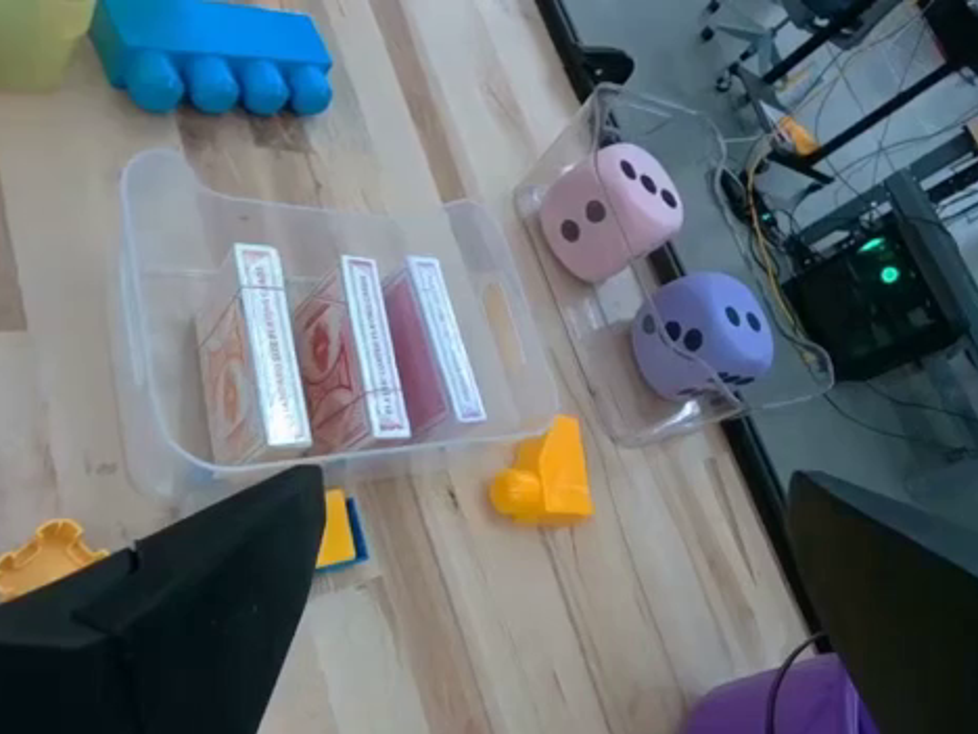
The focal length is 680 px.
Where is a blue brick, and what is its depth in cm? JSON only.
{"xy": [218, 53], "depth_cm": 37.7}
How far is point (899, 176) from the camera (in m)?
2.82
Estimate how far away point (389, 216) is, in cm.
44.8
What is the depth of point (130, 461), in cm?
29.6
